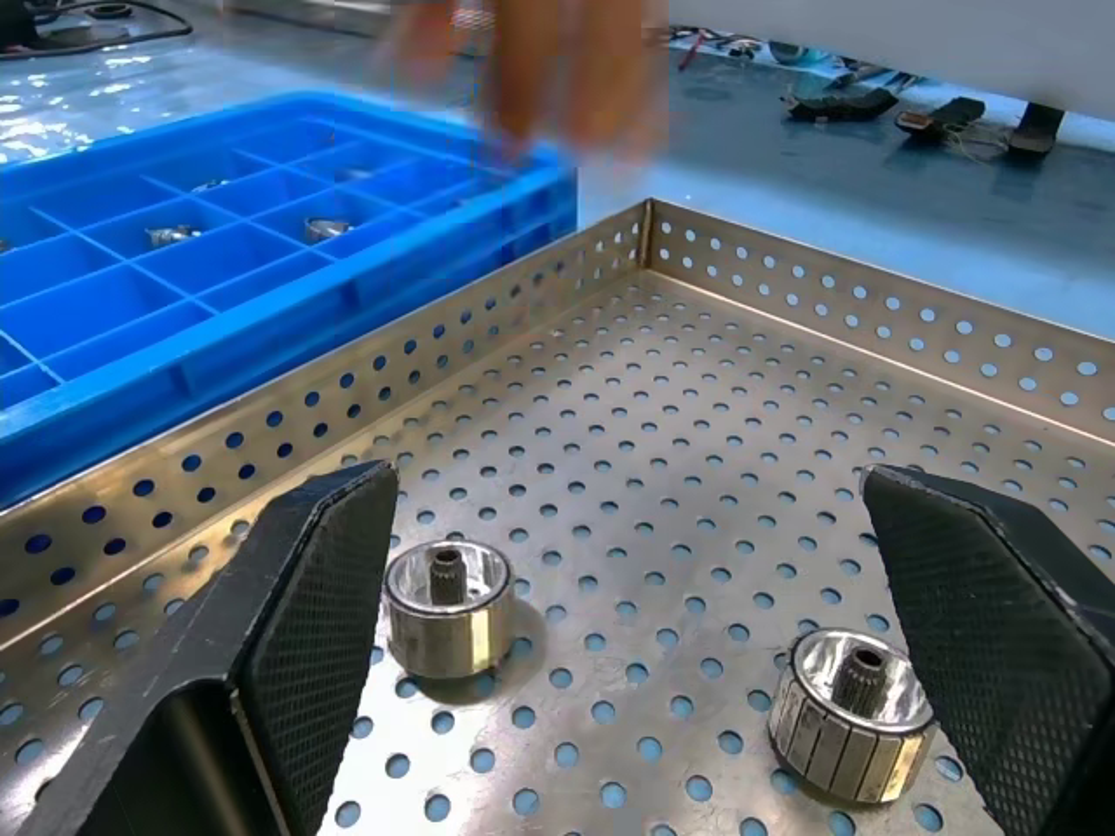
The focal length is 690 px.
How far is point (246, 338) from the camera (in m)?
0.231
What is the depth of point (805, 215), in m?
0.453
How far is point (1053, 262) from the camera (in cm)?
39.5
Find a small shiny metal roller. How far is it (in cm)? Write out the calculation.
Pixel: (854, 727)
Opposite edges: (827, 791), (880, 642)
Span in pixels = √((880 − 827)² + (791 − 642)²) = 158 px
Physical span ≈ 3.8 cm
Depth = focal length × physical span / span in pixels = 690 × 3.8 / 158 = 16.6 cm
